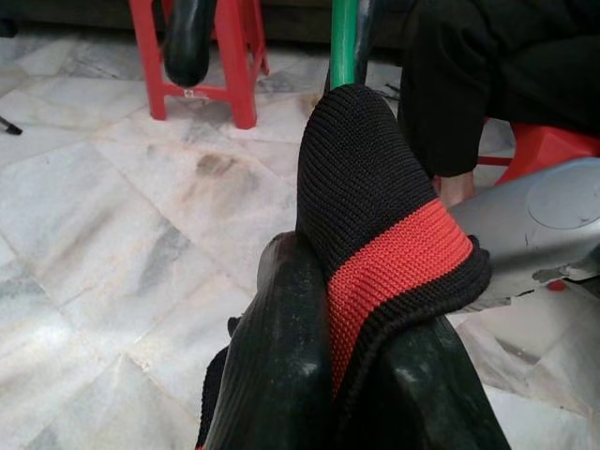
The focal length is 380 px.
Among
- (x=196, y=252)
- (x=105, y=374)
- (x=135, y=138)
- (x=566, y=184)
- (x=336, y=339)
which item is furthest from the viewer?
(x=135, y=138)

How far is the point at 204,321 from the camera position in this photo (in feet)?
2.842

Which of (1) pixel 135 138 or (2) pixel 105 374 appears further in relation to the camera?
(1) pixel 135 138

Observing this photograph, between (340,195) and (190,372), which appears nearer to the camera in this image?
(340,195)

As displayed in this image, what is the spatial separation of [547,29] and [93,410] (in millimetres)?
1034

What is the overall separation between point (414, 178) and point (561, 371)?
1.012 m

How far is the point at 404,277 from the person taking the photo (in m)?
0.060

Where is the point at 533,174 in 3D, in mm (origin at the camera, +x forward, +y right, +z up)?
(271, 167, 35)

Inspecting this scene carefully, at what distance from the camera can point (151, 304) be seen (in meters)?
0.877

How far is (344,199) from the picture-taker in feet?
0.230

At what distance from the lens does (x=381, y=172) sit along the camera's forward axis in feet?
0.229

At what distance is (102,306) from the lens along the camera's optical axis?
33.99 inches

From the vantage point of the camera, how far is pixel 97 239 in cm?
95.8

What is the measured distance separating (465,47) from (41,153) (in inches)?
45.29

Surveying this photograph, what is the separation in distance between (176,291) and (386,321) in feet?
2.997

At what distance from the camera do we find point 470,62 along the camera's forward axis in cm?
57.8

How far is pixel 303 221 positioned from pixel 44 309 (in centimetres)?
98.4

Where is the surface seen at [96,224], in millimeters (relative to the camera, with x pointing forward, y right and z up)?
(983, -543, -4)

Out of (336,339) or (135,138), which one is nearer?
(336,339)

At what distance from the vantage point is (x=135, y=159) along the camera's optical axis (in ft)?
3.679

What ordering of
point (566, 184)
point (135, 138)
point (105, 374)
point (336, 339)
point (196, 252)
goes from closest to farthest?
point (336, 339), point (566, 184), point (105, 374), point (196, 252), point (135, 138)

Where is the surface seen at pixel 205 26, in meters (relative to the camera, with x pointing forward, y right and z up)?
(0.115, -0.030, 0.060)

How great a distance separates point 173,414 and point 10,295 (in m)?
0.479
